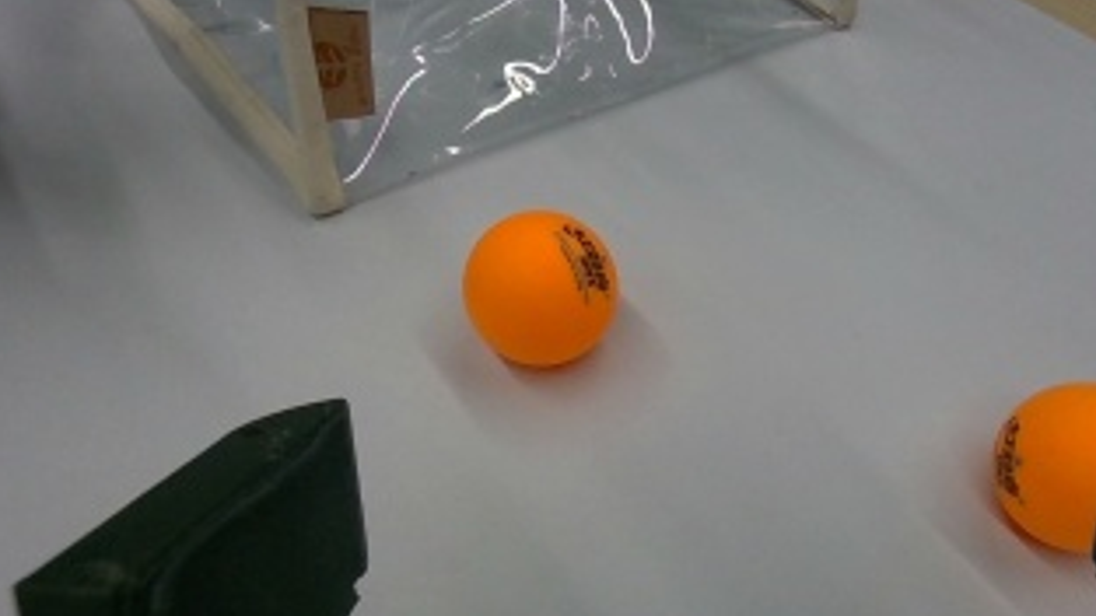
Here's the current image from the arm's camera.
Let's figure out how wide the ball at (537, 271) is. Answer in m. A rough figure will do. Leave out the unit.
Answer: 0.04
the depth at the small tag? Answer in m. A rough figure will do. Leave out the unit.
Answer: 0.22
